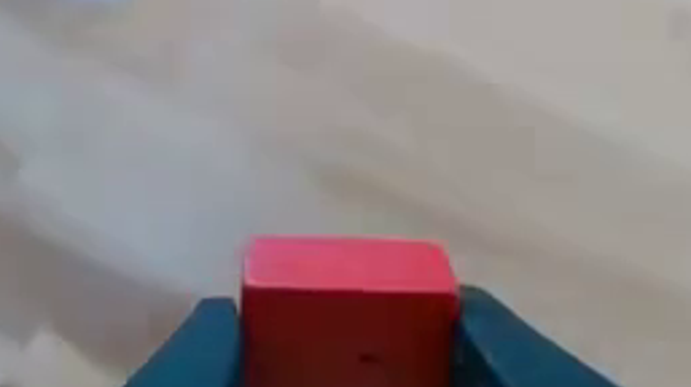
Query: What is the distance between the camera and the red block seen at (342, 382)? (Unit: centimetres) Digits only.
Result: 10.0
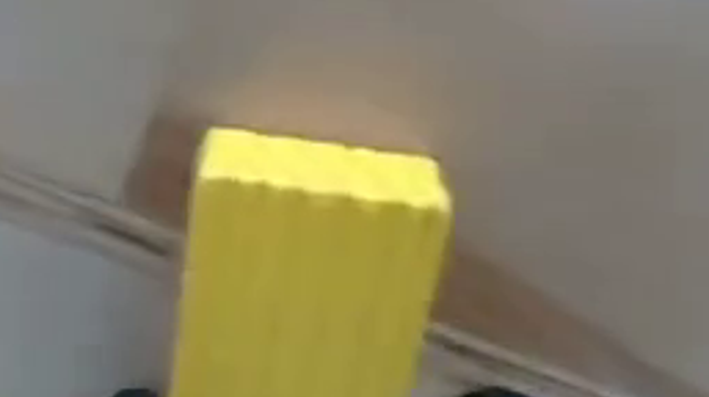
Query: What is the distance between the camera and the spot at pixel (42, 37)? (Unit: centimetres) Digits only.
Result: 7.9
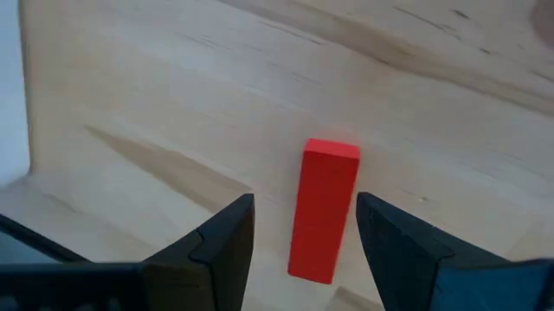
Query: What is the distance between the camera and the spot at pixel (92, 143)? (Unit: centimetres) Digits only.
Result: 17.6
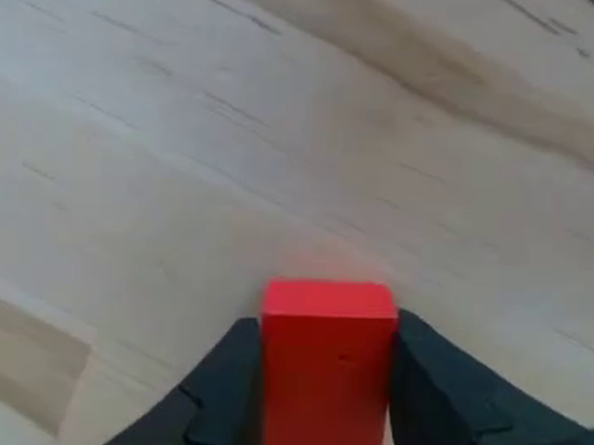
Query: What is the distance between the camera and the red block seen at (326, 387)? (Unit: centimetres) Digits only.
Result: 9.2
